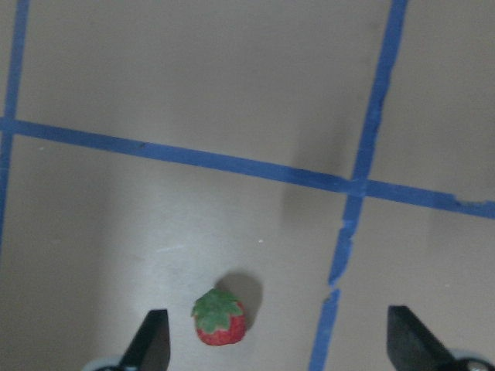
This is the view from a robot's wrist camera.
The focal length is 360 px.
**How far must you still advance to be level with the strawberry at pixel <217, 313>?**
around 4.4 cm

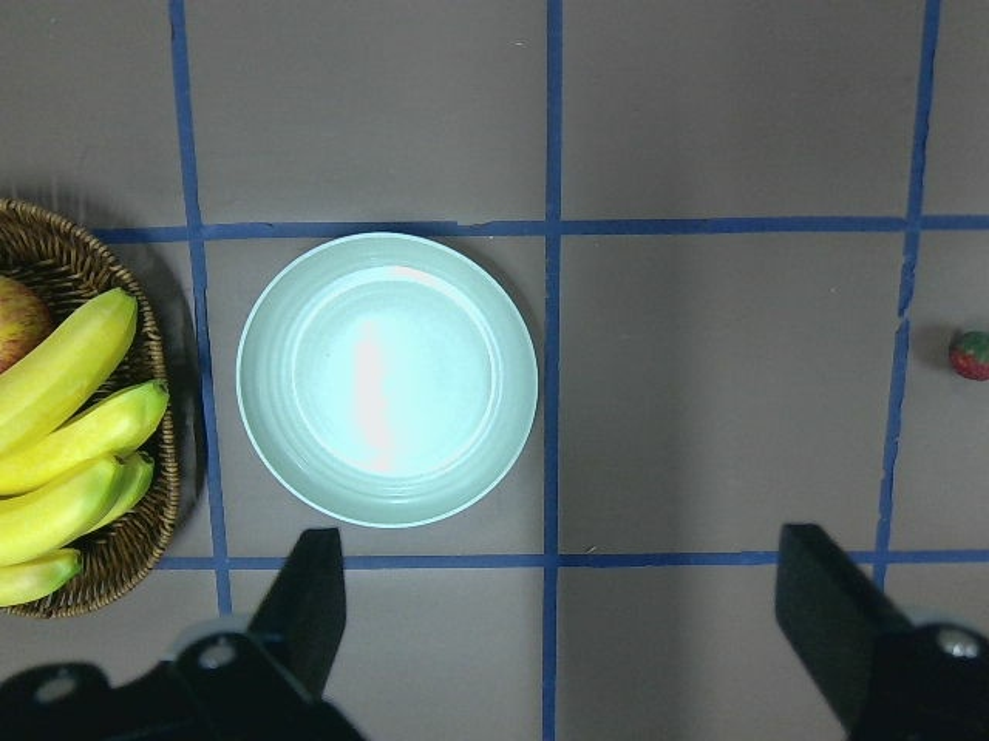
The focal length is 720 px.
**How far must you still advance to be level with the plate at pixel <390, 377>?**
around 33.2 cm

